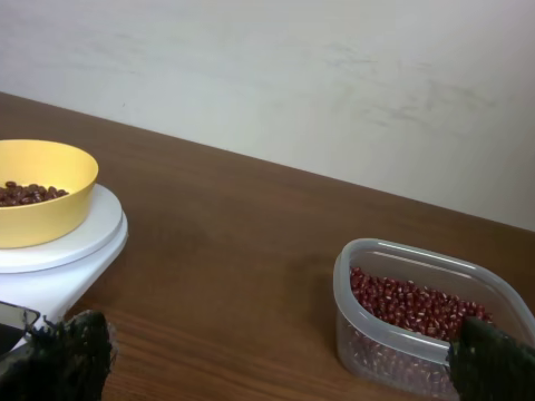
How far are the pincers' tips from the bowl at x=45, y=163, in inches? 13.6 inches
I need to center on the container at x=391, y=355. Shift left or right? Right
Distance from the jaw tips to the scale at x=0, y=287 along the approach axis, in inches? 5.5 inches
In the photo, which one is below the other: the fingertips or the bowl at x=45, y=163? The fingertips
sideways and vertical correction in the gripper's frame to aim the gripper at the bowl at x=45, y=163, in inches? Left 9.1 inches, down 1.5 inches
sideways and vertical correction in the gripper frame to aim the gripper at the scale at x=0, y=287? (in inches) Left 8.3 inches, down 3.9 inches
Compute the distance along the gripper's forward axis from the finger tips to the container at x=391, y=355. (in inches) 4.7 inches
